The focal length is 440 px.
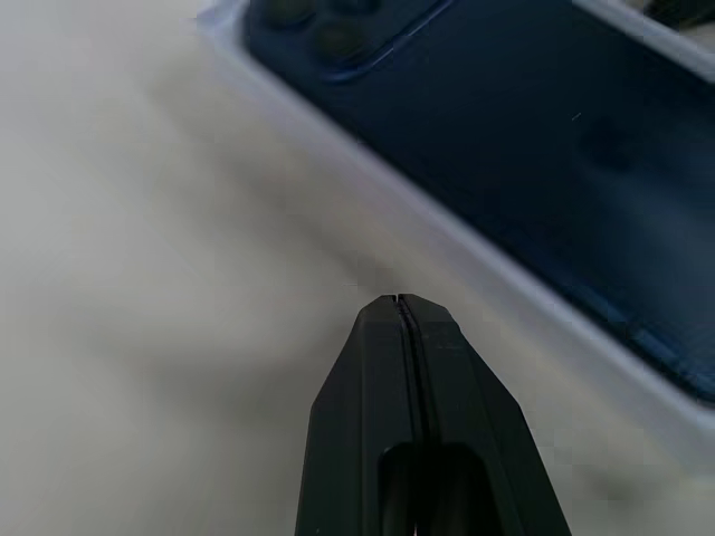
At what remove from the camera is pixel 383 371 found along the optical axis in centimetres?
6.6

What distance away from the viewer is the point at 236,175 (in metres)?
0.116

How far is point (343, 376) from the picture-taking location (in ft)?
0.219

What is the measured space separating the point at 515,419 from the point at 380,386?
0.079ft

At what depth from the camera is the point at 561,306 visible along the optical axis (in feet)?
0.272

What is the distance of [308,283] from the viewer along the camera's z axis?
104 mm

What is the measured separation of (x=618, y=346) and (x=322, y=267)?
0.062 m

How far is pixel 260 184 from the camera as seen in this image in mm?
114

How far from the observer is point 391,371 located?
66mm

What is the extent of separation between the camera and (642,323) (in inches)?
3.22

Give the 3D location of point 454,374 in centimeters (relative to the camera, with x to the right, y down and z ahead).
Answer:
(1.4, 1.5, 6.6)

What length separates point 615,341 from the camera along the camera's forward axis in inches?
3.17

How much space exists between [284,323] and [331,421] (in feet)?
0.137

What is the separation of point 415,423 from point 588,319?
43 mm

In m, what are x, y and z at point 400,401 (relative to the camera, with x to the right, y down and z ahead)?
(0.006, 0.018, 0.061)

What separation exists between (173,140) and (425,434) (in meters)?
0.101

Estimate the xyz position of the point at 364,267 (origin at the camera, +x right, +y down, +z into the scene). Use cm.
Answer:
(0.1, -0.1, 10.0)
